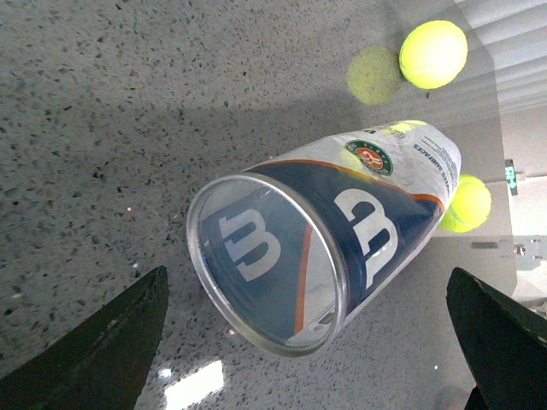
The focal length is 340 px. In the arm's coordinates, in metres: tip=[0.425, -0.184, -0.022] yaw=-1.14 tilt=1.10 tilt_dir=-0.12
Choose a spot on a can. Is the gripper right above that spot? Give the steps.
Can: pixel (361, 222)
Spot straight below the gripper: (179, 293)
Offset right in the image ~ 0.027 m
Offset up in the image ~ 0.024 m
Image right, in the arm's axes = (cos(yaw), sin(yaw)) = (cos(-1.14), sin(-1.14)) = (0.418, -0.909)
Image up, in the arm's axes = (-sin(yaw), cos(yaw)) = (0.909, 0.418)
Move = offset right * image right + offset up * image up = 0.027 * (0.418, -0.909) + 0.024 * (0.909, 0.418) = (0.033, -0.015) m
New position = tip + move = (0.425, -0.184) + (0.033, -0.015) = (0.458, -0.199) m
Length of the move = sqrt(0.033**2 + (-0.015)**2) = 0.036 m
Lined up (within 0.02 m)? 0.036 >= 0.02, so no
